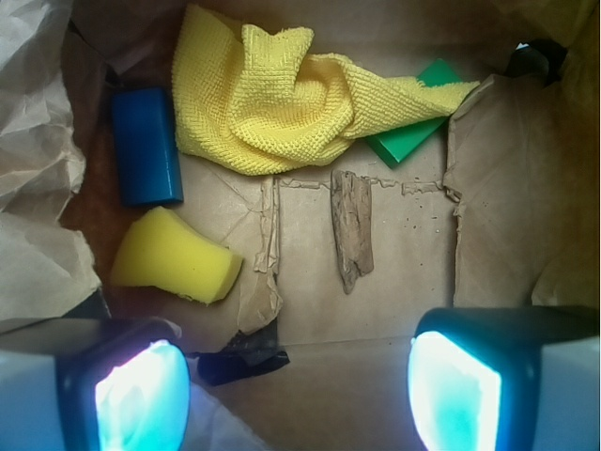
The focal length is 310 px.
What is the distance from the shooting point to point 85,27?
0.121 m

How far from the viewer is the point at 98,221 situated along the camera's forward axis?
16.3 cm

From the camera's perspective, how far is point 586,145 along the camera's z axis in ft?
0.462

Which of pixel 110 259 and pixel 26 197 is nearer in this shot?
pixel 26 197

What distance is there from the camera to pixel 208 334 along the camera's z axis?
17.2 cm

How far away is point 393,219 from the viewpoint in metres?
0.181

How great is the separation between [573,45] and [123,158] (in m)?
0.218

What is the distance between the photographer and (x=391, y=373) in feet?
0.572

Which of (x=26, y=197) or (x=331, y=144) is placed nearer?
(x=26, y=197)

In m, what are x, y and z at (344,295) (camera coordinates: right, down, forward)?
(0.033, 0.037, 0.177)

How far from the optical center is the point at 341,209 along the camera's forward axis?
169 mm

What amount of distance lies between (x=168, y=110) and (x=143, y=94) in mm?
16

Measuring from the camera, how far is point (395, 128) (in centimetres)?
15.7

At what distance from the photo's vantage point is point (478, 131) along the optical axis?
17.5 centimetres

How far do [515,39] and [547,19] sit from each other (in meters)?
0.052

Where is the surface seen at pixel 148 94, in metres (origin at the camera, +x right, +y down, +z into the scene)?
(-0.074, -0.073, 0.163)

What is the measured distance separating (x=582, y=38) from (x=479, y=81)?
73mm

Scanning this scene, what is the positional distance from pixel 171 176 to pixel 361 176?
10.6 cm

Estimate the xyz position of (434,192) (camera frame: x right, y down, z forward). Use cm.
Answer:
(8.8, -2.3, 18.2)

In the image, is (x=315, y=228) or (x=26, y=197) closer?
(x=26, y=197)

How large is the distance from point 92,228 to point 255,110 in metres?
0.106
